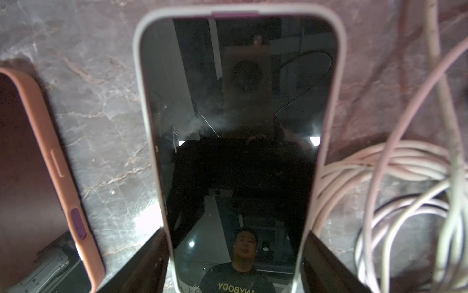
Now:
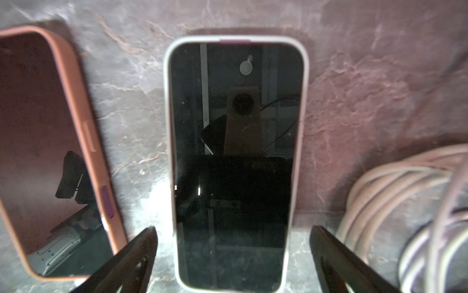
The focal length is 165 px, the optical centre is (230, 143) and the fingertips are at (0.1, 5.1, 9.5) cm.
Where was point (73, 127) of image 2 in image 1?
[41, 155]
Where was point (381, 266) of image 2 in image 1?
[340, 257]
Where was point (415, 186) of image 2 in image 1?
[351, 182]
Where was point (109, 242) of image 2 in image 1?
[83, 263]
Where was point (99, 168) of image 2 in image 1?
[69, 192]
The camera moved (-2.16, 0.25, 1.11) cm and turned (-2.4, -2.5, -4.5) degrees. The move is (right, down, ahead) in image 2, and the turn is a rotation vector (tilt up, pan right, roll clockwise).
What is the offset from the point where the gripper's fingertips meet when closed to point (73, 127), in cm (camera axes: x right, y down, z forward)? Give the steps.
In image 1: (41, 155)
Lens distortion: small
Without the rotation = (41, 155) rotated by (2.4, 2.5, 4.5) degrees = (57, 134)
Shift in x = 57 - 73 = -16 px
Pixels from centre = 57 - 230 = -173 px
Depth = (focal length × move right - pixels from centre × move ahead) / shift = (165 × (-2.16) - (-173) × 1.11) / (-16) = (-356.4 - (-192.03)) / (-16) = -164.37 / (-16) = 10.3 cm
Right of the camera = (x - centre x) × depth / focal length = (73 - 230) × 10.3 / 165 = -9.8 cm
Down from the camera = (y - centre y) × depth / focal length = (127 - 143) × 10.3 / 165 = -1.0 cm
Offset = (right, down, depth) - fingertips = (-9.8, -1.0, 10.3) - (0.1, 5.1, 9.5) = (-9.9, -6.1, 0.8) cm
Between the fingers? no
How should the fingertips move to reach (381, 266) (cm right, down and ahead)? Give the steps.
In image 1: (340, 257)
Lens distortion: small
Without the rotation = (340, 257) rotated by (2.4, 2.5, 4.5) degrees = (338, 259)
Shift in x = 338 - 381 = -43 px
Pixels from centre = 338 - 230 = 108 px
Depth = (focal length × move right - pixels from centre × move ahead) / shift = (165 × (-2.16) - 108 × 1.11) / (-43) = (-356.4 - 119.88) / (-43) = -476.28 / (-43) = 11.1 cm
Right of the camera ≈ 10.2 cm
Down from the camera ≈ 7.8 cm
Offset = (right, down, depth) - fingertips = (10.2, 7.8, 11.1) - (0.1, 5.1, 9.5) = (10.1, 2.7, 1.6) cm
Between the fingers? no
